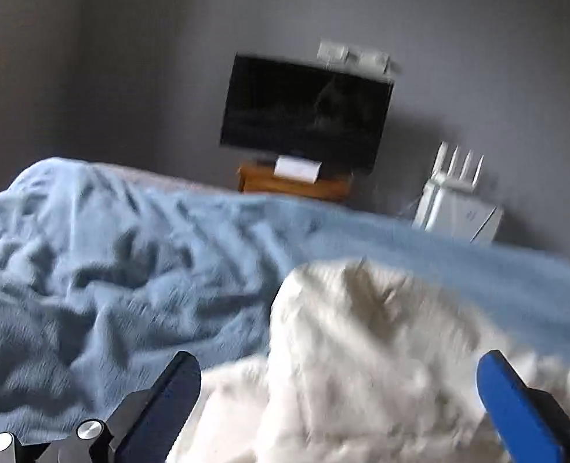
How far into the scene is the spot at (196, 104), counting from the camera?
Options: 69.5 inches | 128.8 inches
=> 69.5 inches
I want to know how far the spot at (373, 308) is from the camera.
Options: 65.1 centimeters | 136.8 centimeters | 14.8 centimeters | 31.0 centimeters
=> 31.0 centimeters
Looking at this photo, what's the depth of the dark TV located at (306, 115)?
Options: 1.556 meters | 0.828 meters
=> 1.556 meters
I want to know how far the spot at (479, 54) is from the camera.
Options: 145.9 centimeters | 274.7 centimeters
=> 145.9 centimeters
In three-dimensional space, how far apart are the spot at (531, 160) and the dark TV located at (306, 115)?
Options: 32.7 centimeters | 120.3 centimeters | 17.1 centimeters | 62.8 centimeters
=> 120.3 centimeters
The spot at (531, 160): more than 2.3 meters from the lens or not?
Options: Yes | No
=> No
